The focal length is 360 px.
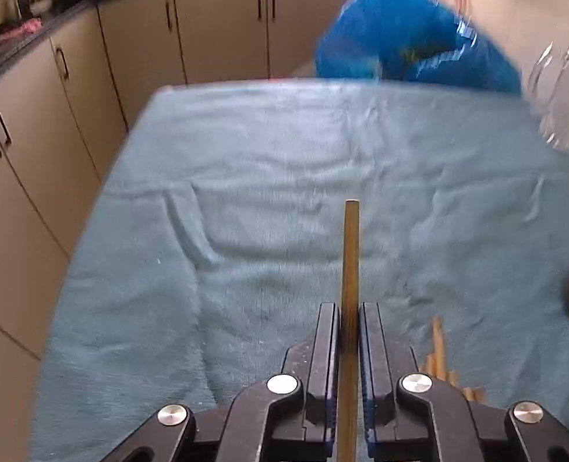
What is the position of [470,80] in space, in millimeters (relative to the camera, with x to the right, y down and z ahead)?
(325, -276, 539)

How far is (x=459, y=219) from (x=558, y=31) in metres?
0.664

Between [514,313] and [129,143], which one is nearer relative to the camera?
[514,313]

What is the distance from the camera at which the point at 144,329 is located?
0.861 ft

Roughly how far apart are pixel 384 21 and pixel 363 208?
548 mm

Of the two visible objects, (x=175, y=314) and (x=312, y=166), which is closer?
(x=175, y=314)

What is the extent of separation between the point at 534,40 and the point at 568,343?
81.3 cm

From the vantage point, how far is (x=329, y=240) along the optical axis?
1.028 feet

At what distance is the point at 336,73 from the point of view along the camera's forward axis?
65.4cm

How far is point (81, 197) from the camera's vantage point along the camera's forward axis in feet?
4.082

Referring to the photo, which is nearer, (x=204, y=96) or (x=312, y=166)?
(x=312, y=166)

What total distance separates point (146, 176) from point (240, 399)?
1.153ft

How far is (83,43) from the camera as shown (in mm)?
1106

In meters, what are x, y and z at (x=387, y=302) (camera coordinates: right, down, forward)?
(0.079, 0.057, 0.270)

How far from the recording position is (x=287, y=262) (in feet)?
0.984

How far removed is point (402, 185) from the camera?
1.166ft

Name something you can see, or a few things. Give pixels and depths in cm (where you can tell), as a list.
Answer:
- blue towel [248, 193]: 35.6 cm
- long wooden chopstick [350, 251]
- blue plastic bag [412, 42]: 69.3 cm

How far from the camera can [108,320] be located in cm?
26.7
